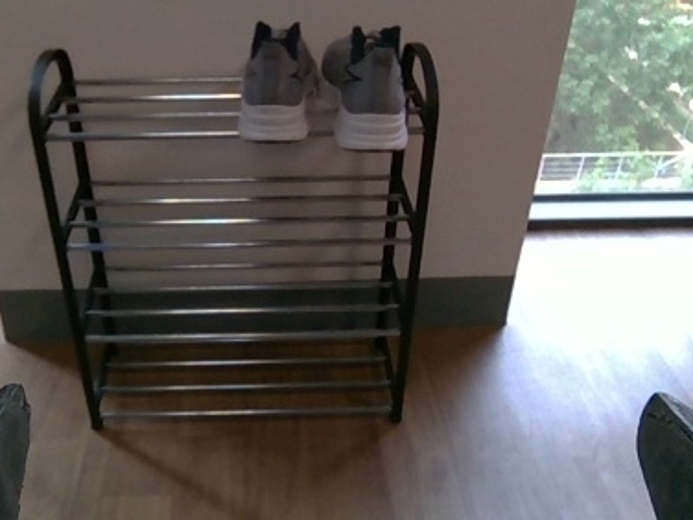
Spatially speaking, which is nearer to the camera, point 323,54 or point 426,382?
point 323,54

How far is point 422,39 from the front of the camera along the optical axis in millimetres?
989

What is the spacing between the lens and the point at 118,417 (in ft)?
3.554

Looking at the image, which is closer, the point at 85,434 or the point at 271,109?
the point at 271,109

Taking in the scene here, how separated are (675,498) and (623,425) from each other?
3.804 feet

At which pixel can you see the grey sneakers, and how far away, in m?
[279,93], 0.837 m

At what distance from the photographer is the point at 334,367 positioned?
1190 millimetres

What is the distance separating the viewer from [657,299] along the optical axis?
1.463 meters

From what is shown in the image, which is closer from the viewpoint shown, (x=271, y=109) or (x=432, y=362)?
(x=271, y=109)

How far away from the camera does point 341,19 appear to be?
0.951 m

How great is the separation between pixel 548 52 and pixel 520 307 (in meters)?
0.524

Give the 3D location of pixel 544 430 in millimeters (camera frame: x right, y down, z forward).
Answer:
(297, 257, 1144)

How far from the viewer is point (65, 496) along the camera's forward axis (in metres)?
0.962

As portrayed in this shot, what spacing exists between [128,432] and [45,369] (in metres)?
0.209

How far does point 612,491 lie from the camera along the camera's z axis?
3.479 ft

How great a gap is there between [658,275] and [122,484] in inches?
43.82

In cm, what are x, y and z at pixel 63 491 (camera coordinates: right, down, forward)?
(-38.4, 31.5, 96.7)

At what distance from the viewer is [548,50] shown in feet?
3.400
